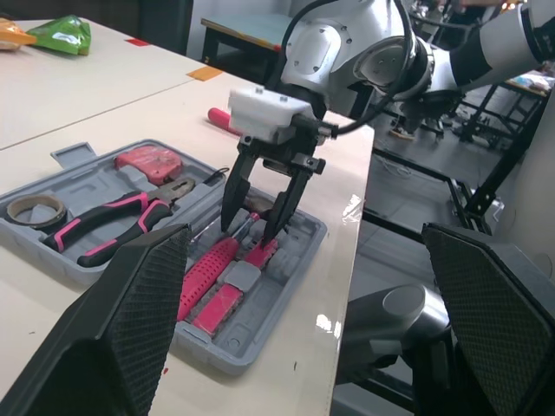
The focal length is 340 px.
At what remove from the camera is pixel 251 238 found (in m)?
0.330

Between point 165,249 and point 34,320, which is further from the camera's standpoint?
point 34,320

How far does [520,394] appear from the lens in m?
0.063

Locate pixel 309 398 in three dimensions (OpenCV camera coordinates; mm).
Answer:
(20, 129, 234)

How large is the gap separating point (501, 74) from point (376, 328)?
0.316 m

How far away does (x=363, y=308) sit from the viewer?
1.493 ft

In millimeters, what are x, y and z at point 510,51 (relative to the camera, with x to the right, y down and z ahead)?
(229, -158, 338)

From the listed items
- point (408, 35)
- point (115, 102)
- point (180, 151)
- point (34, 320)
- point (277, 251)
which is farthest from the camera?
point (115, 102)

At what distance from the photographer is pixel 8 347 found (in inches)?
8.02

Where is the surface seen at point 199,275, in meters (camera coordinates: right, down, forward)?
(-0.064, 0.051, 0.268)

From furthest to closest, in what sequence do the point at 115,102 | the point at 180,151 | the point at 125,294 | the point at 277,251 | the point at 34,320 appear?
1. the point at 115,102
2. the point at 180,151
3. the point at 277,251
4. the point at 34,320
5. the point at 125,294

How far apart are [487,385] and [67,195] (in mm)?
339

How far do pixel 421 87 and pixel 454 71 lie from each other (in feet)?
0.165

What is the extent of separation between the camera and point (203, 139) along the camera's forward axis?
497 mm

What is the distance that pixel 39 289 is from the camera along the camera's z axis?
0.237 metres

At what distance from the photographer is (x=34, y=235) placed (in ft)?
0.833

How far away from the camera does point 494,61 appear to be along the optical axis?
1.144 feet

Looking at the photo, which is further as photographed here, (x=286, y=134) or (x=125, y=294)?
(x=286, y=134)

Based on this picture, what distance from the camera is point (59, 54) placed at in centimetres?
60.6

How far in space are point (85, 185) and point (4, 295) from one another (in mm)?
129

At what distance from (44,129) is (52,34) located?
0.985 ft

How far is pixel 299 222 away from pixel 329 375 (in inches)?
6.61
